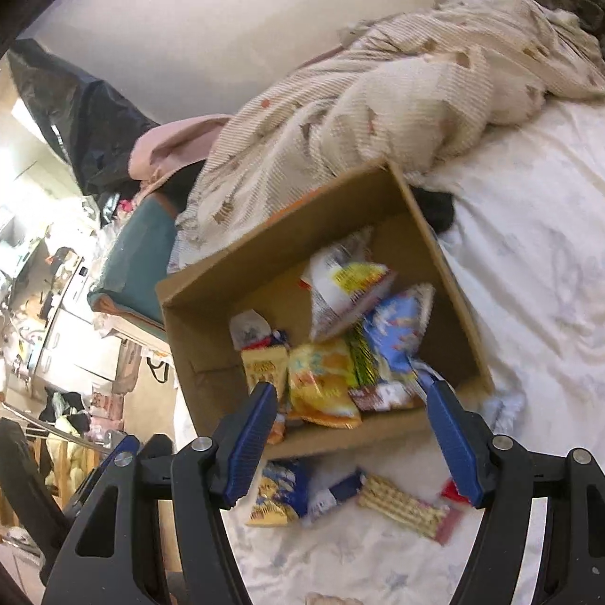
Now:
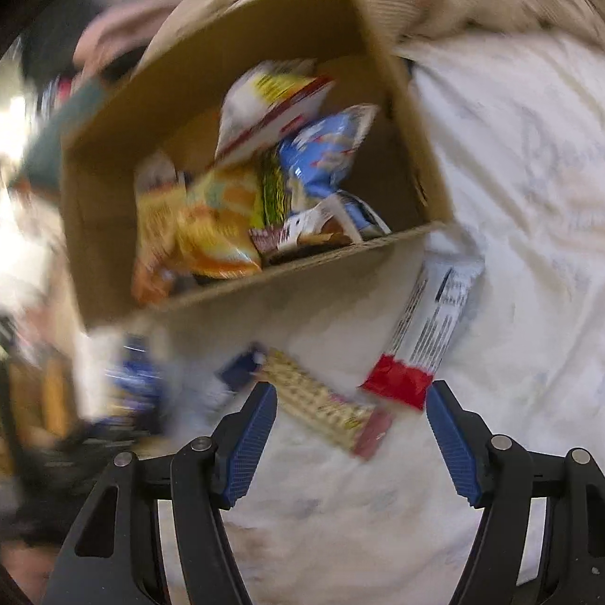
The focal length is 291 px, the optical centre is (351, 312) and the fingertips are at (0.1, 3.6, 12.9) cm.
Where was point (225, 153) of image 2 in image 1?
[319, 332]
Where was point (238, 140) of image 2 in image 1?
[330, 322]
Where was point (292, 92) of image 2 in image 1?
[367, 284]
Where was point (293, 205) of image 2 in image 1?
[381, 373]
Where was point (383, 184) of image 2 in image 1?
[443, 348]
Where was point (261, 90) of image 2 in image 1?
[342, 281]
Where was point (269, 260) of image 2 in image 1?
[368, 414]
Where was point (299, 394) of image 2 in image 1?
[394, 503]
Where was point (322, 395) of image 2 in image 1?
[411, 503]
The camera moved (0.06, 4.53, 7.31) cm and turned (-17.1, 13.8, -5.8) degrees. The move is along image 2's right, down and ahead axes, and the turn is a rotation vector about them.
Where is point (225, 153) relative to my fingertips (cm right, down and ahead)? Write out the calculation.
Match in image 1: (319, 332)
Lens distortion: too large to triangulate
Depth by eye ≈ 16.3 cm
Right of the camera ≈ -8.6 cm
Down from the camera ≈ -10.8 cm
Offset = (right, down, depth) − fingertips = (-8.6, -10.8, 16.3) − (0.1, 3.6, 12.9) = (-8.7, -14.4, 3.4) cm
Would closing now pinch that exact spot? no
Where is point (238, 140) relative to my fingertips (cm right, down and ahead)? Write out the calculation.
Match in image 1: (330, 322)
Lens distortion: too large to triangulate
Depth by eye ≈ 15.8 cm
Right of the camera ≈ -7.5 cm
Down from the camera ≈ -11.4 cm
Offset = (right, down, depth) − fingertips = (-7.5, -11.4, 15.8) − (0.1, 3.6, 12.9) = (-7.6, -15.0, 2.9) cm
Would closing now pinch that exact spot? no
